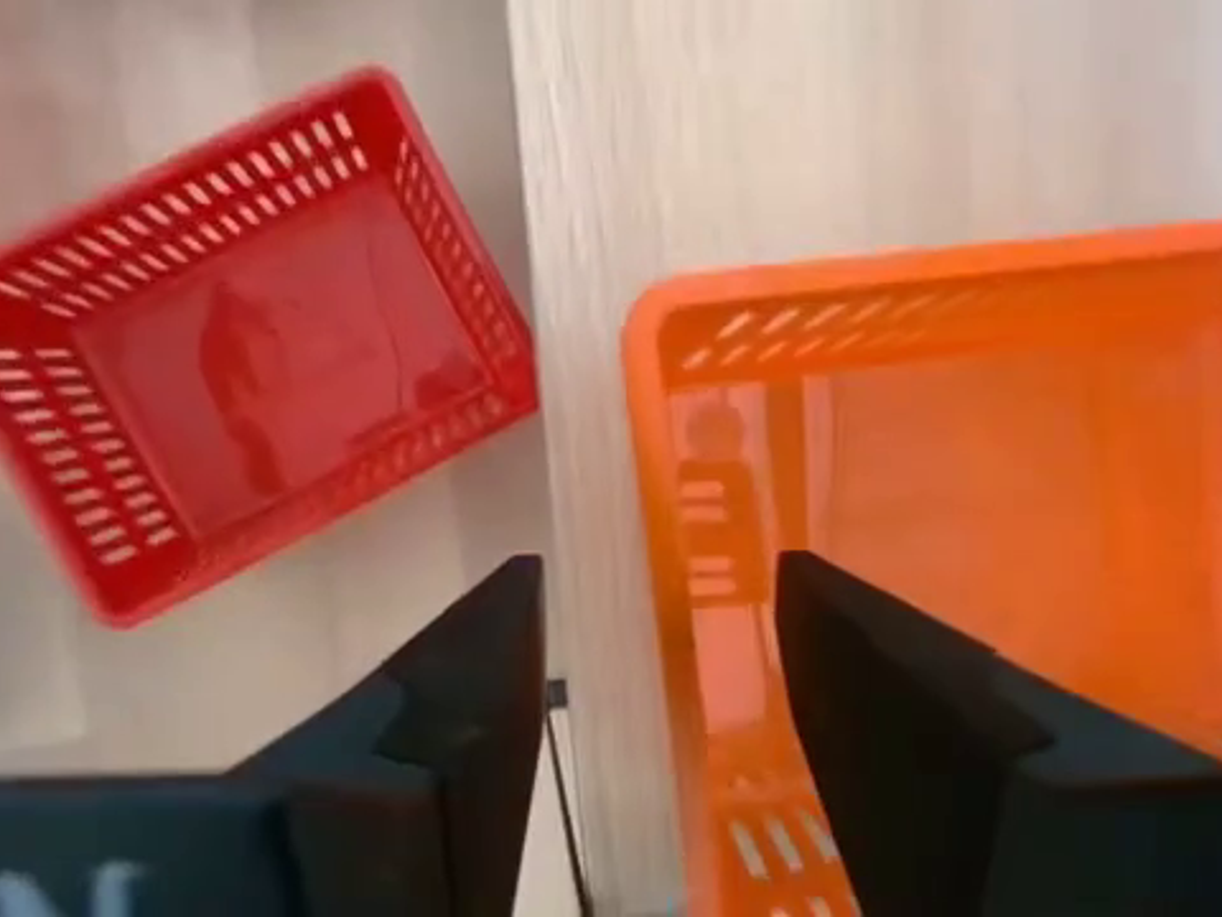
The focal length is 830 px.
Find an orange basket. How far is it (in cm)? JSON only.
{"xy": [1024, 444], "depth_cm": 18.5}
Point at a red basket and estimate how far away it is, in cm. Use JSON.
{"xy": [238, 347], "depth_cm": 29.5}
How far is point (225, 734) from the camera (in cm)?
30.4
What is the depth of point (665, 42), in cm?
16.1
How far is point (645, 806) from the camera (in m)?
0.169
